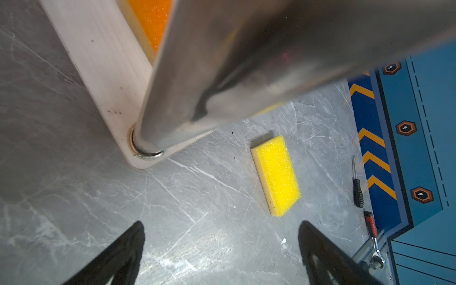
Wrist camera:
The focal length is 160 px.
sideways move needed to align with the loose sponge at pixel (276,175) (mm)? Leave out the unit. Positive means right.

+94

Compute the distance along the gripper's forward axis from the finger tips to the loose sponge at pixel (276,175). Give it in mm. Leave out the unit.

162

